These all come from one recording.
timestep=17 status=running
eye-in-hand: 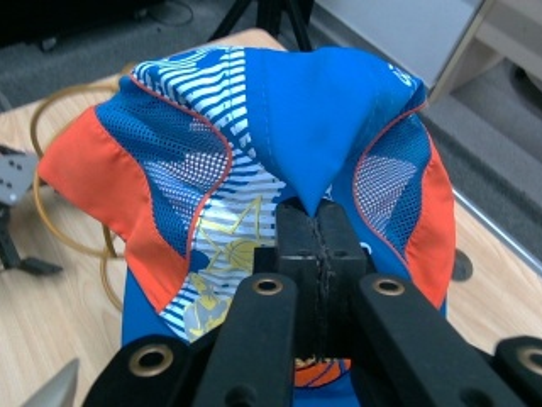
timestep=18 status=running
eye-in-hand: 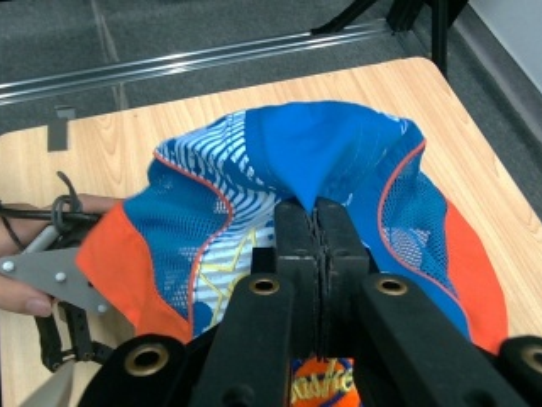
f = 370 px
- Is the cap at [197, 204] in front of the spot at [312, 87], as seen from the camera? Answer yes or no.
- Yes
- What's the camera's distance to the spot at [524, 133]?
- About 52.3 inches.
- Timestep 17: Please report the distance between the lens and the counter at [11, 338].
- I'd estimate 14.9 inches.
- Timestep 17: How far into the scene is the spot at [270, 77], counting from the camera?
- Looks like 4.9 inches.
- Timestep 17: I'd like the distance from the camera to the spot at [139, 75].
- Close to 4.9 inches.
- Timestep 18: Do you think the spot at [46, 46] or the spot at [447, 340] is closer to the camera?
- The nearer one is the spot at [447, 340].
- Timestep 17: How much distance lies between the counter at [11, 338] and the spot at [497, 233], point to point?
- Around 53.8 inches.
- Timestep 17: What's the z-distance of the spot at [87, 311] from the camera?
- Maybe 15.7 inches.
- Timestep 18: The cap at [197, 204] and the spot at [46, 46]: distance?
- I'd say 57.2 inches.
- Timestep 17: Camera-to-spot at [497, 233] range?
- The spot at [497, 233] sits about 49.4 inches away.
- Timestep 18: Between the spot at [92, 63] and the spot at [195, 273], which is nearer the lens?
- Closer: the spot at [195, 273]
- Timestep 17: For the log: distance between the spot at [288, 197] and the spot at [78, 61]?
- Just about 67.1 inches.
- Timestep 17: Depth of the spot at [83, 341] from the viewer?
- It's roughly 15.1 inches from the lens.
